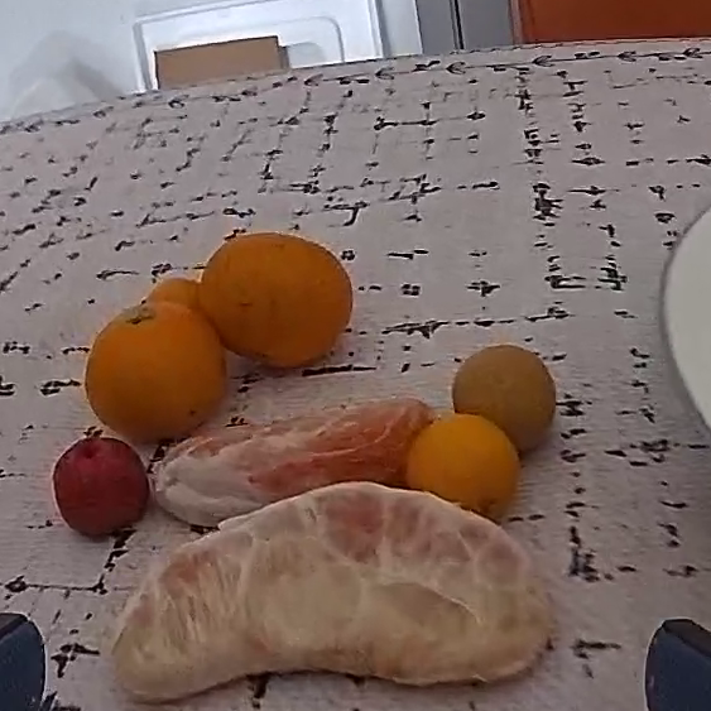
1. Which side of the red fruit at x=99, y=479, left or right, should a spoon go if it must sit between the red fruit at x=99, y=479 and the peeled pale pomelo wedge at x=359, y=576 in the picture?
right
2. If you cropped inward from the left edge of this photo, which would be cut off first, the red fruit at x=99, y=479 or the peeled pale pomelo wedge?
the red fruit
